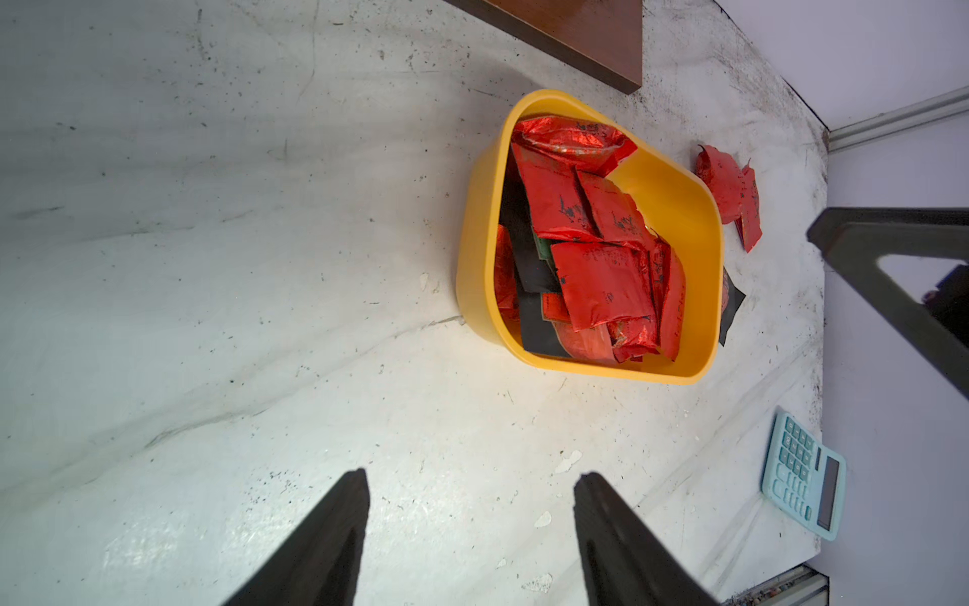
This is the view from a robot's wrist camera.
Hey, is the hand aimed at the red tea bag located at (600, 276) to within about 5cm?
no

